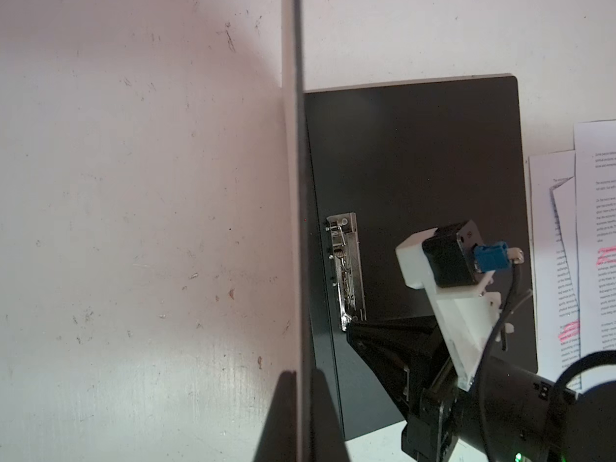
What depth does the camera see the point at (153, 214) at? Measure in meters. In camera coordinates, the point at (153, 214) has a depth of 0.255 m.
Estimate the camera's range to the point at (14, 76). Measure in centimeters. Looking through the camera, the point at (14, 76) is about 21.6 cm away.
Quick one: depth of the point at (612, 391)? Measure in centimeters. The point at (612, 391) lies at roughly 15.6 cm from the camera.
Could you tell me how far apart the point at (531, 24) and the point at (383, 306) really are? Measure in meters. The segment joining the point at (531, 24) and the point at (383, 306) has a length of 0.323 m.
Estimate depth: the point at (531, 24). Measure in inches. Along the camera's viewing axis, the point at (531, 24) is 13.8 in out.
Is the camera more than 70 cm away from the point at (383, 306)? No
